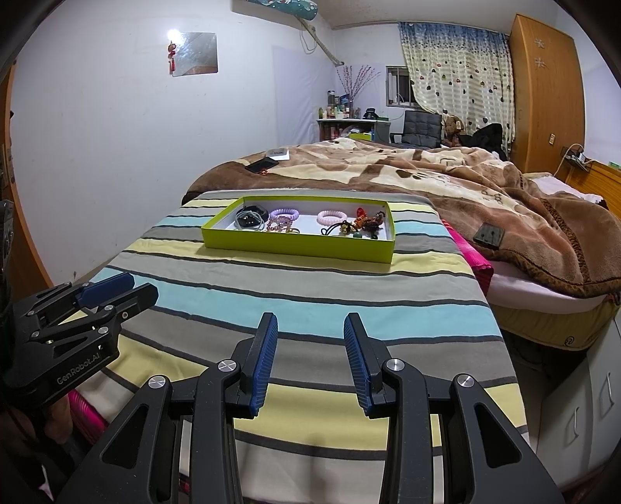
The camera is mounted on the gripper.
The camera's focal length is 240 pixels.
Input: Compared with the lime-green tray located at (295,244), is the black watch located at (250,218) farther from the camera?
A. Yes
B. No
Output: A
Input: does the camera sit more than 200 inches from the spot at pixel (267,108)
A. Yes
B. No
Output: B
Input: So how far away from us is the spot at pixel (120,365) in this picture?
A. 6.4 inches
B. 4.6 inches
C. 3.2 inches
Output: A
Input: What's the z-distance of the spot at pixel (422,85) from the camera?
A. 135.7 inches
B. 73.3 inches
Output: B
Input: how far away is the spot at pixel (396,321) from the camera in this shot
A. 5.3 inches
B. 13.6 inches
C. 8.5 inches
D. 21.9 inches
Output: C
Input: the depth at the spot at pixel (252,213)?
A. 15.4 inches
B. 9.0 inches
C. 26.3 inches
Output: A
